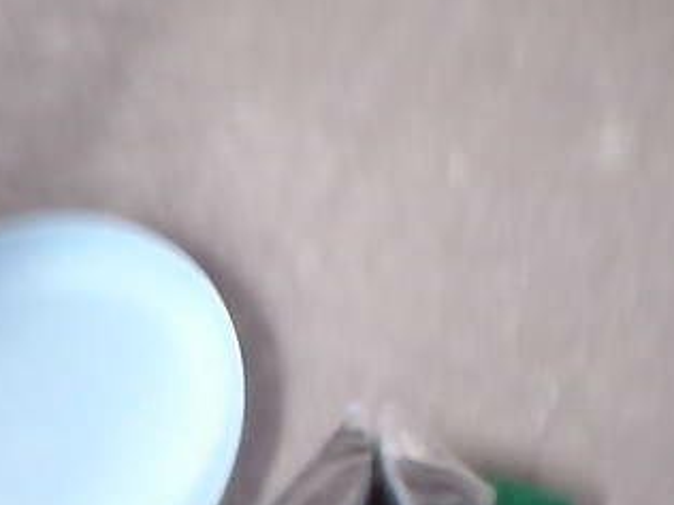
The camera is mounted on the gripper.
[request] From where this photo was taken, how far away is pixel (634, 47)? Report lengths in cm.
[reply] Measured from the camera, pixel (634, 47) is 48.7 centimeters away.
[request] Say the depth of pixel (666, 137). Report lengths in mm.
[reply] The estimated depth of pixel (666, 137) from the camera is 455 millimeters.
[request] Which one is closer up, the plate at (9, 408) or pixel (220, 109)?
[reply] The plate at (9, 408) and pixel (220, 109) differ in depth, and the closer of them is the plate at (9, 408).
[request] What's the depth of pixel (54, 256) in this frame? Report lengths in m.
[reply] Pixel (54, 256) is at a depth of 0.462 meters.
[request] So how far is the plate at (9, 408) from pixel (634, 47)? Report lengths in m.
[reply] The vector from the plate at (9, 408) to pixel (634, 47) has a length of 0.348 meters.
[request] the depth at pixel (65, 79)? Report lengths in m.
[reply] Relative to the camera, pixel (65, 79) sits at a depth of 0.547 meters.
